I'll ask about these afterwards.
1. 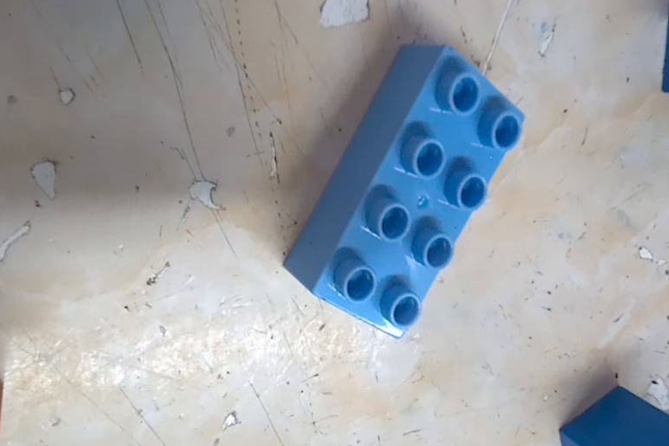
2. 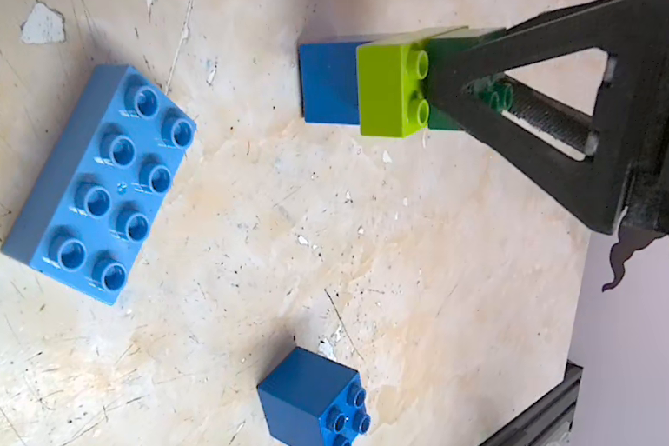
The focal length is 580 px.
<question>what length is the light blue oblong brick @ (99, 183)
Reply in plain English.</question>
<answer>The overall length of the light blue oblong brick @ (99, 183) works out to 6.2 cm.</answer>
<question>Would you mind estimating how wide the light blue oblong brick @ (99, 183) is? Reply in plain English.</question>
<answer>The real-world width of the light blue oblong brick @ (99, 183) is close to 3.6 cm.</answer>
